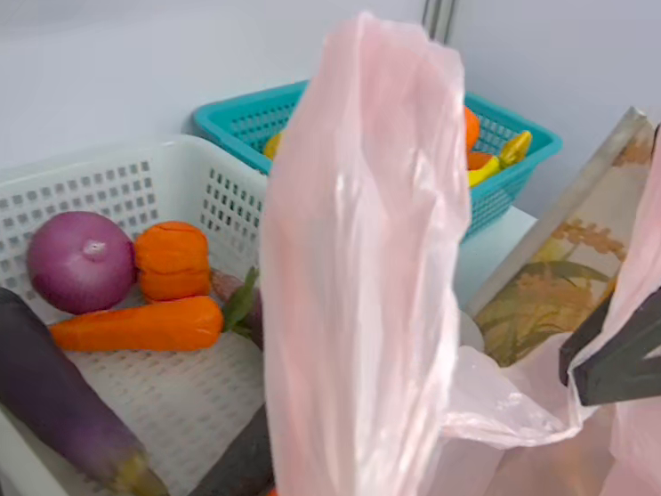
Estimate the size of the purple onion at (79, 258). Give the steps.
Physical span ≈ 7.0 cm
Opposite edges: (74, 212), (86, 312)
Span in pixels = √((86 − 74)² + (312 − 212)²) = 101 px
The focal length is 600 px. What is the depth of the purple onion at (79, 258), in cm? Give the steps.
Distance = focal length × physical span ÷ span in pixels = 600 × 7.0 ÷ 101 = 41.6 cm
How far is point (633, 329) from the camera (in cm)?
16.8
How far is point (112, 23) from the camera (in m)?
0.481
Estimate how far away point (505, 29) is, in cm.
77.5
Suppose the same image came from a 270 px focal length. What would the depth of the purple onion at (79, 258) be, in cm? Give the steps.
Distance = focal length × physical span ÷ span in pixels = 270 × 7.0 ÷ 101 = 18.7 cm
